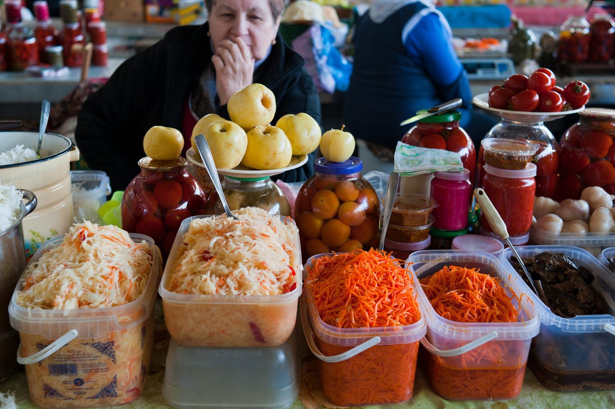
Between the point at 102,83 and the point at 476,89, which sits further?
the point at 476,89

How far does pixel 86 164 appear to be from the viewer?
2856mm

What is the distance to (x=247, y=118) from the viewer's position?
4.78 ft

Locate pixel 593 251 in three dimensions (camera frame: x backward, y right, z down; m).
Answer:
(-1.58, 0.80, 0.13)

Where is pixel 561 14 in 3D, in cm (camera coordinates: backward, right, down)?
(-590, 268, -201)

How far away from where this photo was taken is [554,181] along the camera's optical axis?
180 centimetres

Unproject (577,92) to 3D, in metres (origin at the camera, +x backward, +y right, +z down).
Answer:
(-1.73, 0.84, -0.35)

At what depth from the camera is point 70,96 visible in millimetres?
3245

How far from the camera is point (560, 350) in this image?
1.22 m

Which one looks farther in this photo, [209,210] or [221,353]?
[209,210]

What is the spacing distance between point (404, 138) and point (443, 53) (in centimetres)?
205

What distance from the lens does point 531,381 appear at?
4.16 ft

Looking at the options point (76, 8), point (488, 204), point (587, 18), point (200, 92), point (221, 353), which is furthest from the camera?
point (587, 18)

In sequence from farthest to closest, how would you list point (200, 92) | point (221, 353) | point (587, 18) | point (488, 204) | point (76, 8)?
point (587, 18), point (76, 8), point (200, 92), point (488, 204), point (221, 353)

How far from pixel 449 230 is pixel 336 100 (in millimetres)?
3042

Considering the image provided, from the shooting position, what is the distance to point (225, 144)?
1333 millimetres

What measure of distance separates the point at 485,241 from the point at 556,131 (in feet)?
11.8

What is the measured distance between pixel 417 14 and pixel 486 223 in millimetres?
2380

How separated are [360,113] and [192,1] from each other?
244cm

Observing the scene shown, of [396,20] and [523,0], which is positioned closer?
[396,20]

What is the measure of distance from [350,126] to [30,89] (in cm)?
239

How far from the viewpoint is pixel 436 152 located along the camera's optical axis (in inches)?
63.6

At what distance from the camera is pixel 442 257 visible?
1.44m
